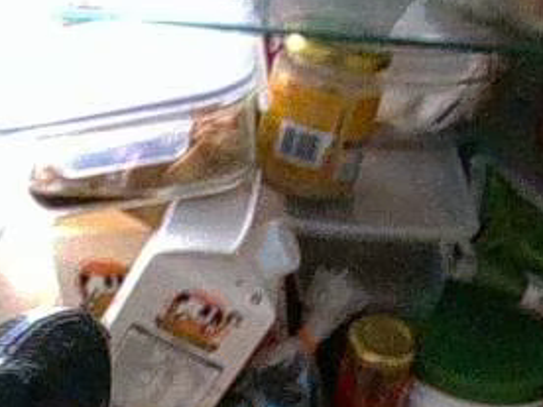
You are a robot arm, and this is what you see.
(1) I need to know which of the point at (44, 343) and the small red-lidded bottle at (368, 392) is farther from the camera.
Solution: small red-lidded bottle at (368, 392)
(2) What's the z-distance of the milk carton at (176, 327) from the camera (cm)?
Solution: 39.5
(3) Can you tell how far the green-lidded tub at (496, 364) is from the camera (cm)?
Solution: 42.7
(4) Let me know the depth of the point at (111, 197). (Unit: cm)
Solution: 40.4
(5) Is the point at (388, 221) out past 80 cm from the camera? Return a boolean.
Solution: False
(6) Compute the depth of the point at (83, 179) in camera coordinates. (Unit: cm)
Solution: 39.3
